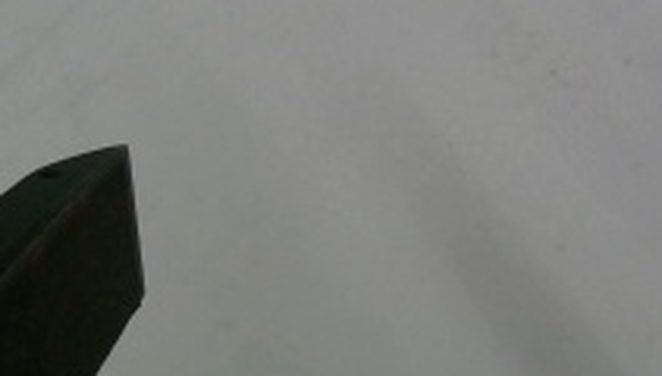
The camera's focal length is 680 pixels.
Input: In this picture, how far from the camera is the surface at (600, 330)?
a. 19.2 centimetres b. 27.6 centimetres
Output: a. 19.2 centimetres
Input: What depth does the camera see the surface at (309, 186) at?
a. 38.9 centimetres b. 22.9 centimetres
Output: b. 22.9 centimetres
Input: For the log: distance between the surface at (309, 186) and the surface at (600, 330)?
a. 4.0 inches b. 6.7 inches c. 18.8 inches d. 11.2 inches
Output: a. 4.0 inches
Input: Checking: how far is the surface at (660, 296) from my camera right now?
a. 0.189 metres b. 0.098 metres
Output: a. 0.189 metres
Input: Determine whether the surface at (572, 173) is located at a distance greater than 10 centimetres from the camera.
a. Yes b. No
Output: a. Yes
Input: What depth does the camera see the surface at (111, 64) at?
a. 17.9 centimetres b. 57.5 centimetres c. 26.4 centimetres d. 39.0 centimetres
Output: c. 26.4 centimetres
